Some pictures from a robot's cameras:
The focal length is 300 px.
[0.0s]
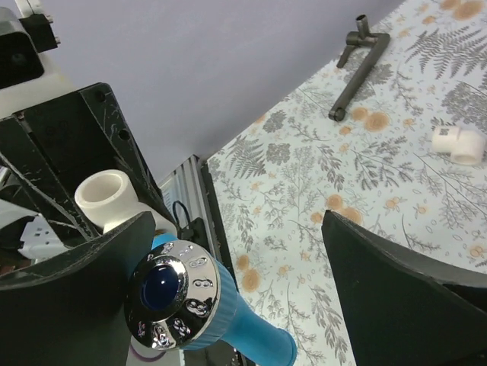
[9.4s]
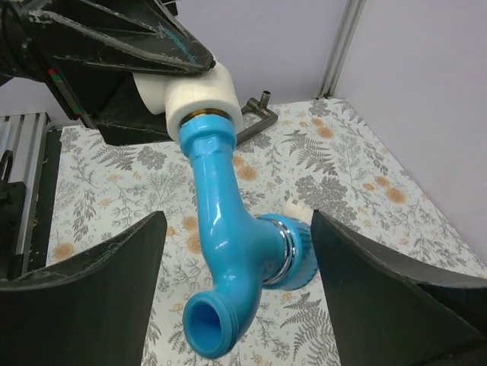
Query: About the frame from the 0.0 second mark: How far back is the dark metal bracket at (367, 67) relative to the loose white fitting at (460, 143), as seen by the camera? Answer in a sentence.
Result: The gap is 176 mm.
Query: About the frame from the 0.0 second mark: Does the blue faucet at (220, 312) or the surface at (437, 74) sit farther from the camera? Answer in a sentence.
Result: That would be the surface at (437, 74).
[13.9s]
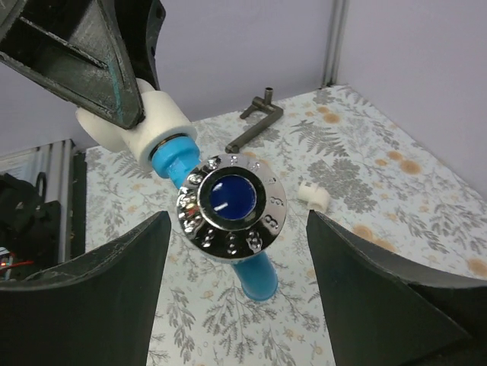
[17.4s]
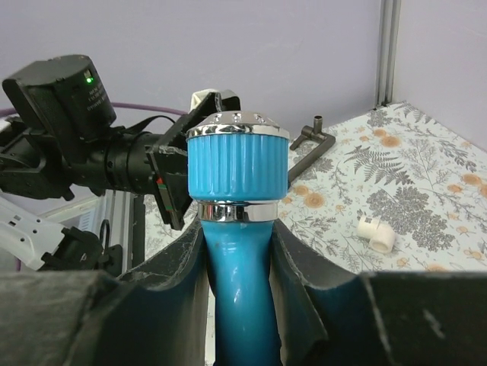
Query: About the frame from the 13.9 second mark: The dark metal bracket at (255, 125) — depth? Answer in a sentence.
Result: Its depth is about 688 mm.
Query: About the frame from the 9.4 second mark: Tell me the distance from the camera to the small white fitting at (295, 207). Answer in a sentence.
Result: The camera is 514 mm from the small white fitting at (295, 207).
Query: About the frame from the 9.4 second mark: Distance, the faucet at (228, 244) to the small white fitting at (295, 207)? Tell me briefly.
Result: Somewhere around 415 mm.
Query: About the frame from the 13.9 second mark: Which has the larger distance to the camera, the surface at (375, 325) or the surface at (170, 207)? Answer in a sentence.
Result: The surface at (170, 207) is the farther one.
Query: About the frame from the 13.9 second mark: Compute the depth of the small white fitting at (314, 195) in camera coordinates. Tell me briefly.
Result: Approximately 525 mm.
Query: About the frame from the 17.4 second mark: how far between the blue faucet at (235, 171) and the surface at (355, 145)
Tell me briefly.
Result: Best guess: 644 mm.
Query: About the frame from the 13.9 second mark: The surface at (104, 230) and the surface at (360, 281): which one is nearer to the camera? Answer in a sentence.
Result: The surface at (360, 281) sits closer.
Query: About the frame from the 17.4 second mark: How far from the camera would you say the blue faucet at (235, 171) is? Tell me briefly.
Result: Close to 103 mm.
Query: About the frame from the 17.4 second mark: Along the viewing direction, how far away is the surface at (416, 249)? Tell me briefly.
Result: 469 mm or so.
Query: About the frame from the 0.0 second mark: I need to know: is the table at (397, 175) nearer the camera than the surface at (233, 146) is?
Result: Yes
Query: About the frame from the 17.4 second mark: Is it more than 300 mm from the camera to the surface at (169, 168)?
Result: No
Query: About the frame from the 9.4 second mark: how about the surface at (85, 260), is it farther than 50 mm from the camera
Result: Yes
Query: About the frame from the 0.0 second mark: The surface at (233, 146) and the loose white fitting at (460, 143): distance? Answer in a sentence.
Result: They're about 464 mm apart.
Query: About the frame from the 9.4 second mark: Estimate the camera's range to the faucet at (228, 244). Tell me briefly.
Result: Looks like 111 mm.
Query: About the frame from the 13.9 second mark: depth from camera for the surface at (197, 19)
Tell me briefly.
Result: Approximately 652 mm.
